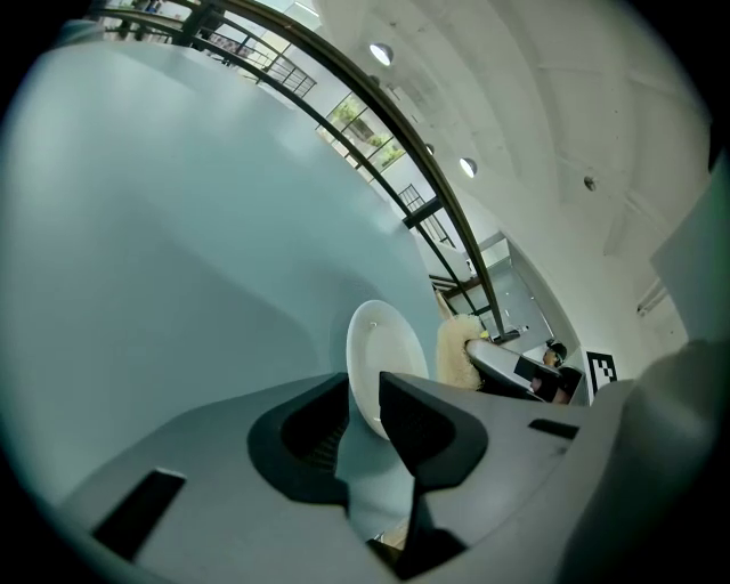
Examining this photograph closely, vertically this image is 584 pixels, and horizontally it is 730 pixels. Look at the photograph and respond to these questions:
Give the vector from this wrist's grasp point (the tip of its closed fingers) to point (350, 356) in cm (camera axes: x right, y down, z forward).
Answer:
(-1.9, 0.4, 2.9)

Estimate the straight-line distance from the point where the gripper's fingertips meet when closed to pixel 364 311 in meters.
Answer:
0.076

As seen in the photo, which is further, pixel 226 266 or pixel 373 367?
pixel 373 367

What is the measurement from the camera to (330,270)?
0.193 m

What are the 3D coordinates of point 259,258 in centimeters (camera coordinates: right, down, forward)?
(-8.6, -2.5, 12.9)

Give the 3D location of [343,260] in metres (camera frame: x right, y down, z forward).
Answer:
(-0.026, -0.037, 0.225)

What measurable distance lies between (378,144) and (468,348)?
7.016 meters

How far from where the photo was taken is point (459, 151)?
423.5 cm

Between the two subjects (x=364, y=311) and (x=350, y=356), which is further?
(x=364, y=311)

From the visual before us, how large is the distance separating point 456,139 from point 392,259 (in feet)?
21.002

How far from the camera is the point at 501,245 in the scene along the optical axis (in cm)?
384.5

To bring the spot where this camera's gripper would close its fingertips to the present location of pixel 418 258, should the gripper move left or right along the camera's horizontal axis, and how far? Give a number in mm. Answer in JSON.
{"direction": "right", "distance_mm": 188}

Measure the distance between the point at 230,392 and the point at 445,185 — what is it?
0.939 metres

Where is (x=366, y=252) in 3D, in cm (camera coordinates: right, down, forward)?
(0.5, -6.2, 29.3)

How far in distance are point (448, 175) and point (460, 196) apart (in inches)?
42.19

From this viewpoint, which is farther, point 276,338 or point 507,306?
point 507,306

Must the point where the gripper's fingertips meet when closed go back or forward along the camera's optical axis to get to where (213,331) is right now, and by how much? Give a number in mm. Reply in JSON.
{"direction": "back", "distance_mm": 29}

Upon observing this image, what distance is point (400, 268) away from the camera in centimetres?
39.4

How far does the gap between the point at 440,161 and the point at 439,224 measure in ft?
8.679

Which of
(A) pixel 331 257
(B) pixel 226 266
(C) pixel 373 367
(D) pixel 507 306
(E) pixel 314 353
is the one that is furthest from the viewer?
(D) pixel 507 306

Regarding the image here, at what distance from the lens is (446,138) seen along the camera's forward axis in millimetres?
4185

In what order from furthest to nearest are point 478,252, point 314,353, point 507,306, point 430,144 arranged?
point 430,144 > point 507,306 > point 478,252 > point 314,353

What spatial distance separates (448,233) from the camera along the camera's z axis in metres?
4.473

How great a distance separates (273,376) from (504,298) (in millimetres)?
5514

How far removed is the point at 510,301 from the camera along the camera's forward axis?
3.829 m

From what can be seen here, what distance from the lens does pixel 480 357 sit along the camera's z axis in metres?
0.144

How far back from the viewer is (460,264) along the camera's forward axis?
10.668ft
